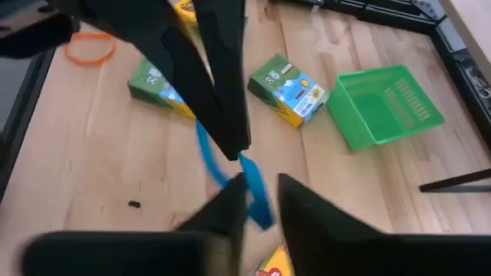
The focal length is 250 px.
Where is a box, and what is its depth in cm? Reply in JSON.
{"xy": [280, 84], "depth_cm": 35.8}
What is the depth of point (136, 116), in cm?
30.9
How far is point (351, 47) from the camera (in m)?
0.48
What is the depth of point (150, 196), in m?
0.27
